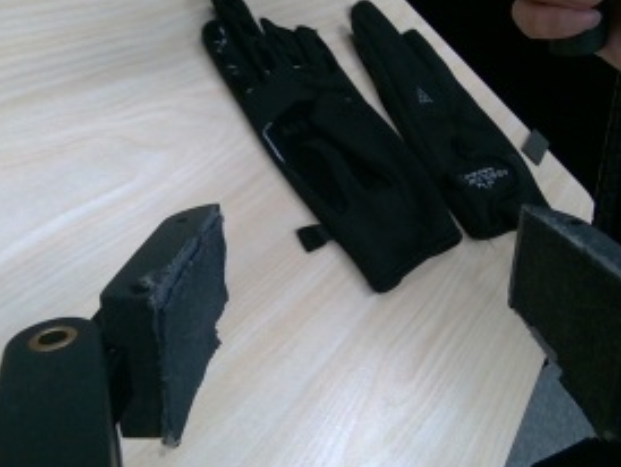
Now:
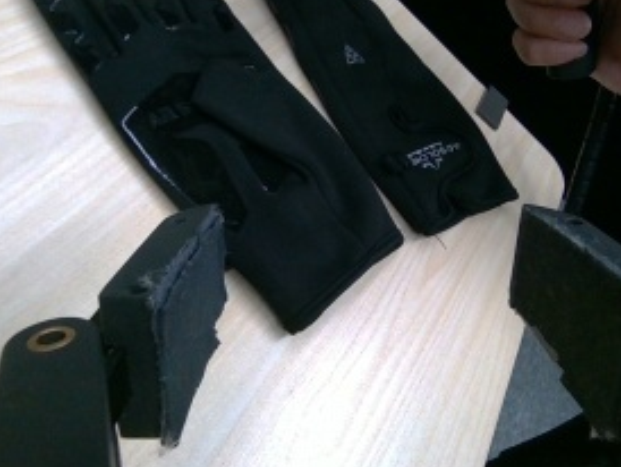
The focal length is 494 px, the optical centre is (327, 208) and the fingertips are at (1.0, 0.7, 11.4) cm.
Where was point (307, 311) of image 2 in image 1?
[392, 275]
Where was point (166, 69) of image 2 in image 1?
[292, 96]
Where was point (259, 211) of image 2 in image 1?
[356, 203]
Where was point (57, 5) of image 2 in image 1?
[224, 47]
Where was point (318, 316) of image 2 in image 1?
[398, 282]
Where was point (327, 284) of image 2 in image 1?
[405, 258]
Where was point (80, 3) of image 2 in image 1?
[237, 47]
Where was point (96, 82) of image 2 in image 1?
[245, 103]
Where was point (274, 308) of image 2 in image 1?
[365, 273]
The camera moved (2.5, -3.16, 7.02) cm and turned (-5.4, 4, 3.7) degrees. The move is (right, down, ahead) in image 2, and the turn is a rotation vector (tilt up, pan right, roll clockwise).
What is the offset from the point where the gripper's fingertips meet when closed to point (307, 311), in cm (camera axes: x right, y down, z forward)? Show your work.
In image 1: (392, 275)
Lens distortion: small
Without the rotation = (392, 275) rotated by (5.4, -4, -3.7) degrees = (359, 225)
Shift in y = 225 - 311 = -86 px
Pixels from centre = 225 - 208 = 17 px
Depth = (focal length * move down - pixels from centre * move ahead) / shift = (494 * (-3.16) - 17 * 7.02) / (-86) = (-1561.04 - 119.34) / (-86) = -1680.38 / (-86) = 19.5 cm
Right of the camera = (x - centre x) * depth / focal length = (307 - 327) * 19.5 / 494 = -0.8 cm
Down from the camera = (y - centre y) * depth / focal length = (311 - 208) * 19.5 / 494 = 4.1 cm
Offset = (right, down, depth) - fingertips = (-0.8, 4.1, 19.5) - (1.0, 0.7, 11.4) = (-1.8, 3.4, 8.1) cm
Between the fingers? no
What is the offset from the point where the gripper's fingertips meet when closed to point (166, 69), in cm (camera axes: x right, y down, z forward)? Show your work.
In image 1: (292, 96)
Lens distortion: small
Without the rotation = (292, 96) rotated by (5.4, -4, -3.7) degrees = (247, 48)
Shift in x = 247 - 166 = 81 px
Pixels from centre = 247 - 327 = -80 px
Depth = (focal length * move right - pixels from centre * move ahead) / shift = (494 * 2.5 - (-80) * 7.02) / 81 = (1235 - (-561.6)) / 81 = 1796.6 / 81 = 22.2 cm
Right of the camera = (x - centre x) * depth / focal length = (166 - 327) * 22.2 / 494 = -7.2 cm
Down from the camera = (y - centre y) * depth / focal length = (69 - 208) * 22.2 / 494 = -6.2 cm
Offset = (right, down, depth) - fingertips = (-7.2, -6.2, 22.2) - (1.0, 0.7, 11.4) = (-8.2, -6.9, 10.8) cm
Between the fingers? no
